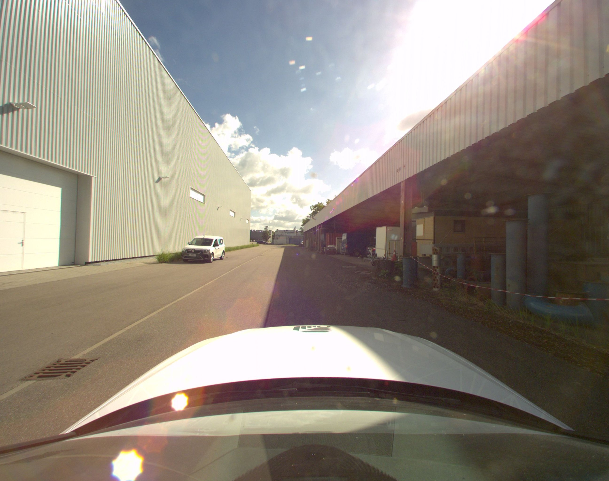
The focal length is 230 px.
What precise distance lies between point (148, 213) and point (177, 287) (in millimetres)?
11381

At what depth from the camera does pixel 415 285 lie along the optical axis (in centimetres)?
744

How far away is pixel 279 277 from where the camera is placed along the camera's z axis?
970cm

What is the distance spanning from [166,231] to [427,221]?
18826mm

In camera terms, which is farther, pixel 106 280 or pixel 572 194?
pixel 572 194

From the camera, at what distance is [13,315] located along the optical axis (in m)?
4.50

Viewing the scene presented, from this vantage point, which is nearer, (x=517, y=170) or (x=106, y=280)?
(x=106, y=280)

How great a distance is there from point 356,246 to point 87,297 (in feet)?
62.1

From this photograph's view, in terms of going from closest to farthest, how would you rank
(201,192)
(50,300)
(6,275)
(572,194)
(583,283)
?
(583,283)
(50,300)
(6,275)
(572,194)
(201,192)

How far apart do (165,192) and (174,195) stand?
1.34m

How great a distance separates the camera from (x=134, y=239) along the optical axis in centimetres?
1460

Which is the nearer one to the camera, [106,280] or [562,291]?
[562,291]

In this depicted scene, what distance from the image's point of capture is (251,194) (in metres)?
60.3

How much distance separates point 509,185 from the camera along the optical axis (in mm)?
13303

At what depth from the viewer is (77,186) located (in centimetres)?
1124

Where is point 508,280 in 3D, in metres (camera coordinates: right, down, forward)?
(4.35, 0.88, 4.97)

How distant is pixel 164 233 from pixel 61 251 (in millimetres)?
7707

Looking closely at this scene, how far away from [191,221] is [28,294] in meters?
18.2

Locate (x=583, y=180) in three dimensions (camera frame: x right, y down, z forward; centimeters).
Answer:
(1374, -291, 1139)

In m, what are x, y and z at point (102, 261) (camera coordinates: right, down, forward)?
(-11.09, 1.21, 12.25)

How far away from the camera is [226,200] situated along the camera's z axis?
36.4m

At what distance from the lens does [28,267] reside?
30.3ft

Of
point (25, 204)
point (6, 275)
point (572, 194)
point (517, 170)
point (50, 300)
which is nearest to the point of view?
point (50, 300)
